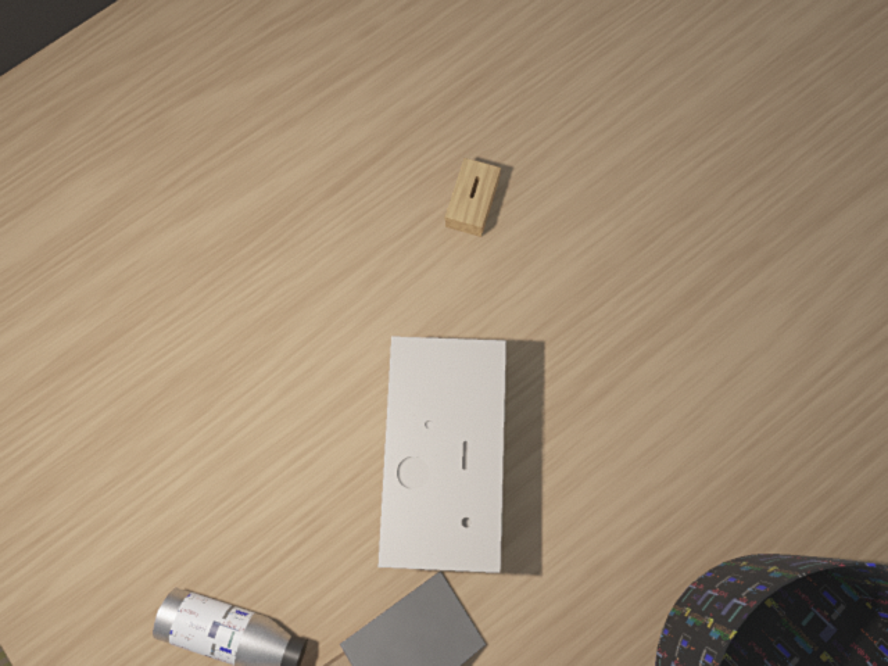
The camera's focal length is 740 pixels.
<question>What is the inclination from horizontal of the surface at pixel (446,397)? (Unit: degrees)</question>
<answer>About 0 deg</answer>
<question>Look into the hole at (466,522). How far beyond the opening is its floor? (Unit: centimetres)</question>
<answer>About 1 centimeter</answer>
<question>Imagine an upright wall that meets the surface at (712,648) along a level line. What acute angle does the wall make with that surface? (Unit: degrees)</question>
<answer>About 1 deg</answer>
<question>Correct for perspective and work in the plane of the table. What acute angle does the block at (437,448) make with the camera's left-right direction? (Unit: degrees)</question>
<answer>About 88 deg</answer>
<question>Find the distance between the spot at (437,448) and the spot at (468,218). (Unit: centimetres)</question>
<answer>About 22 centimeters</answer>
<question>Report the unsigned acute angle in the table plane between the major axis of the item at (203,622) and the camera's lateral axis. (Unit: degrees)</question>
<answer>About 17 deg</answer>
